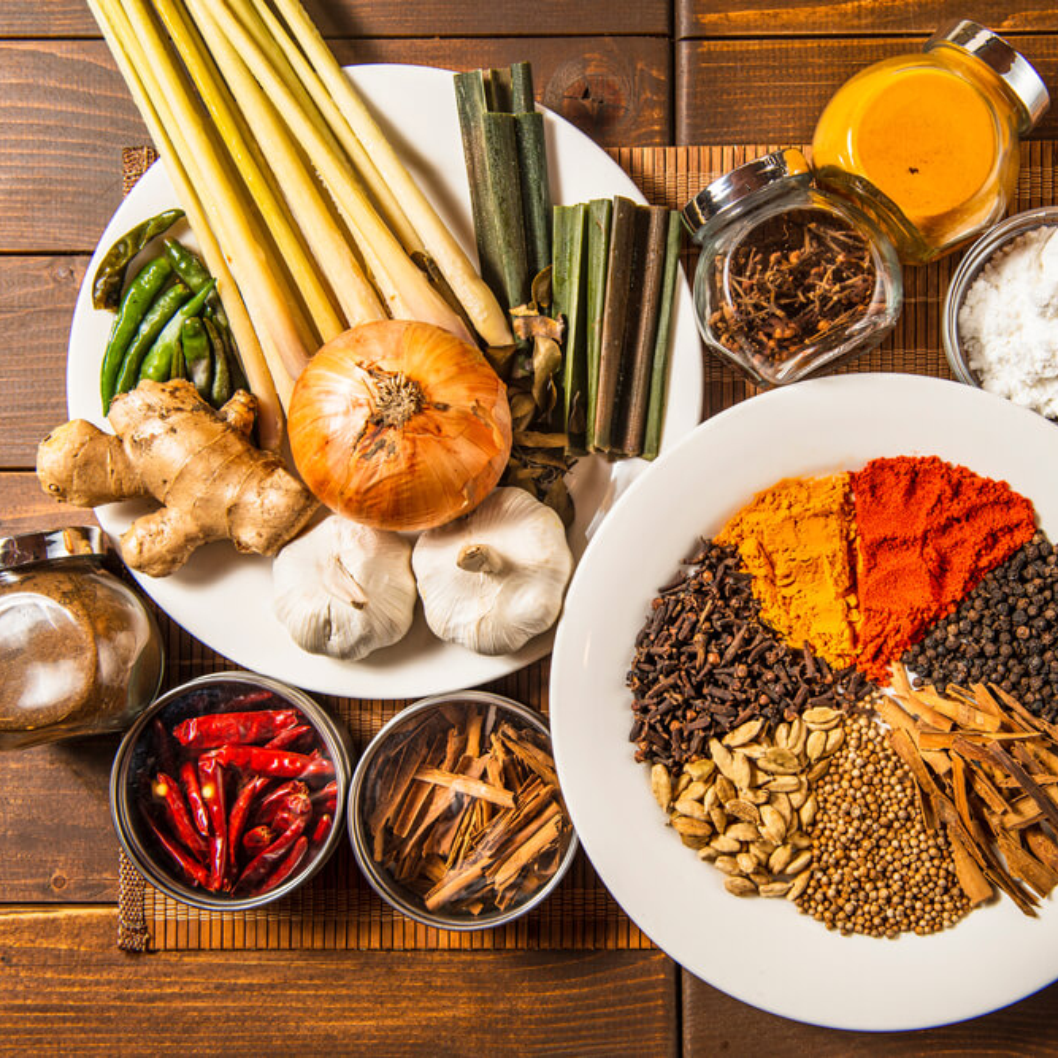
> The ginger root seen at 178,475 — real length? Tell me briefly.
10.6 centimetres.
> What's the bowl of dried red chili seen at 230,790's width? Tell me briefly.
9.7 centimetres wide.
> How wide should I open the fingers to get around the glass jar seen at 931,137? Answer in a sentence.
I'd say 7.4 centimetres.
